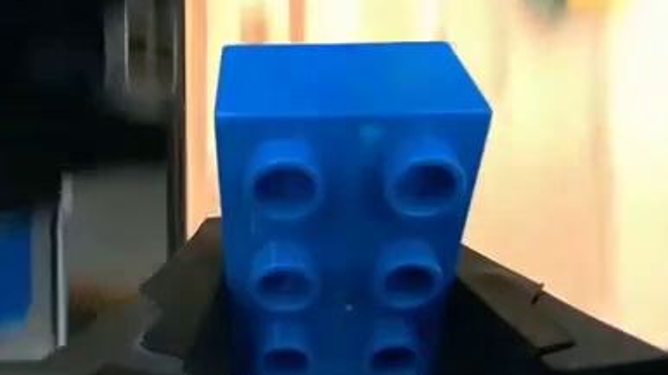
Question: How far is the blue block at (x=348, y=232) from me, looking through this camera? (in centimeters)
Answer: 7.6 cm

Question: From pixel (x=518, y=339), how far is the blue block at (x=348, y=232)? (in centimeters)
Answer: 2.4 cm

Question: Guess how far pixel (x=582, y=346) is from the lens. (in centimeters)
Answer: 6.6 cm

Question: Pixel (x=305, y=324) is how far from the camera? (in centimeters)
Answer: 8.5 cm

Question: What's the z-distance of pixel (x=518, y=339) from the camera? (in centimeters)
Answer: 7.0 cm

